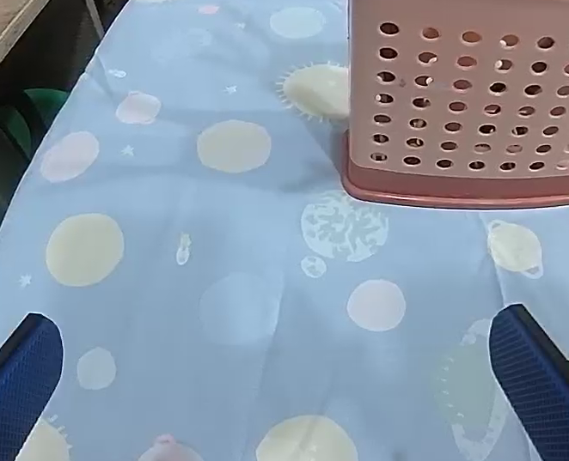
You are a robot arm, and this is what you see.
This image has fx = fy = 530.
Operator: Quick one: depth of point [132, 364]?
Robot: 26.5 centimetres
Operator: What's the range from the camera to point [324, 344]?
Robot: 26.6 centimetres
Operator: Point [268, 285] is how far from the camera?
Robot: 28.7 centimetres
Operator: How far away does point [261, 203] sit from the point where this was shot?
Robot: 31.8 centimetres
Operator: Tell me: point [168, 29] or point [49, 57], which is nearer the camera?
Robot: Point [168, 29]
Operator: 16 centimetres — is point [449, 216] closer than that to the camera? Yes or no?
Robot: No
